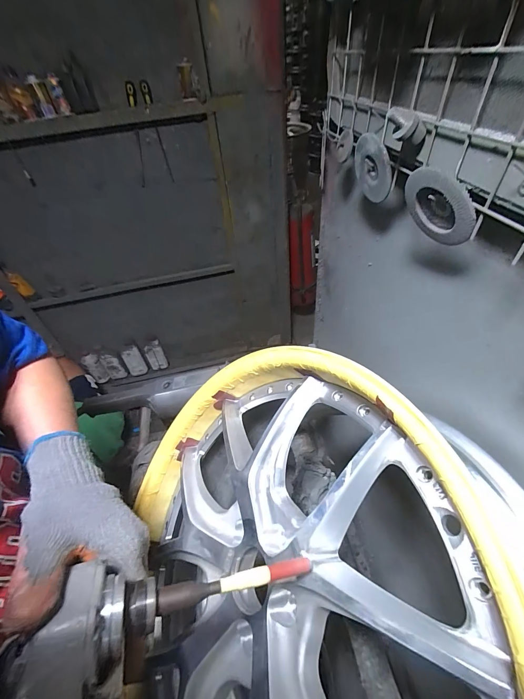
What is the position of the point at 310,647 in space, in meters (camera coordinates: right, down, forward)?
(0.043, 0.264, 0.263)

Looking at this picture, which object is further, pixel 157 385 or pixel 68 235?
pixel 68 235

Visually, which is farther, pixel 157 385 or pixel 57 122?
pixel 57 122

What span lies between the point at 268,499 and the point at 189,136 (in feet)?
3.761

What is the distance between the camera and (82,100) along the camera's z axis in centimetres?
90.5

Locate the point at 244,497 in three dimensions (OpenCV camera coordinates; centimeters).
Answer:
(-2.1, 17.6, 35.4)

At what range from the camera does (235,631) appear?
31.5cm

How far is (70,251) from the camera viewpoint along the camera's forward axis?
1.180 m

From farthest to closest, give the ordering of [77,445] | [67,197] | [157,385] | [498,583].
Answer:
[67,197]
[157,385]
[77,445]
[498,583]

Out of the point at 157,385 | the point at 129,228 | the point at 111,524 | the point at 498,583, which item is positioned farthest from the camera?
the point at 129,228

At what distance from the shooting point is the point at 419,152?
14.79 inches

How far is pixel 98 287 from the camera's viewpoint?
4.217 feet

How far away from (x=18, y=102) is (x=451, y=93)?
1.132 metres

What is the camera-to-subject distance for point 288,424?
0.369 meters

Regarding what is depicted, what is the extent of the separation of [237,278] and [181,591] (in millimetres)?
1311

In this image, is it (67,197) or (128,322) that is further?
(128,322)

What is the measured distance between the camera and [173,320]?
4.884 feet

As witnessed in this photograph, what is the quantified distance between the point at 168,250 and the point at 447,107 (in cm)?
117.3

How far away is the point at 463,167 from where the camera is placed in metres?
0.317

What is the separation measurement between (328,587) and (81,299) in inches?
55.64

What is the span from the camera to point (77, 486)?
0.833 ft

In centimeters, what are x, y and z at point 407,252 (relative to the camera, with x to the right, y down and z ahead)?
(24.8, -16.5, 50.5)

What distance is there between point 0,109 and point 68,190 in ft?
0.820
